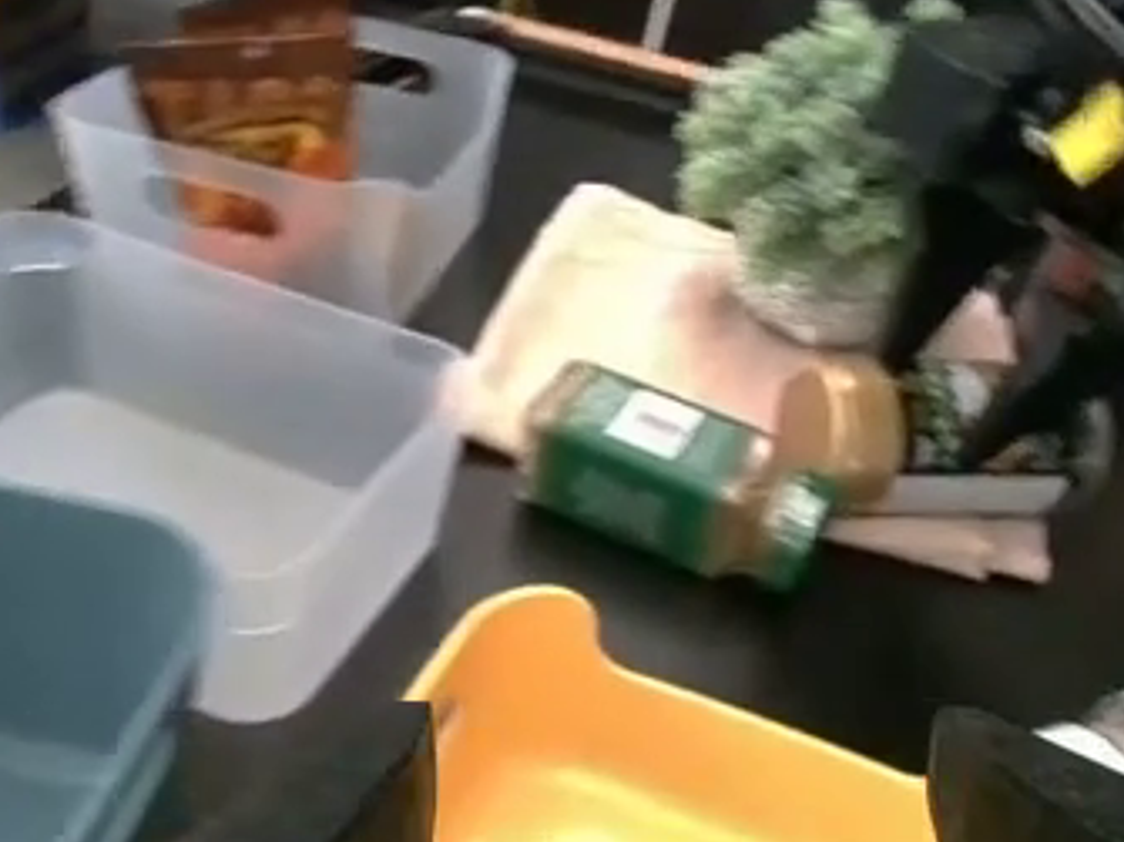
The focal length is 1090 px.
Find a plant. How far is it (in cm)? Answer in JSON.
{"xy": [790, 169], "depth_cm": 45.1}
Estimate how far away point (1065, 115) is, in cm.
31.7
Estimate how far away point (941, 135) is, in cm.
31.4
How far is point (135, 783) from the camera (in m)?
0.211
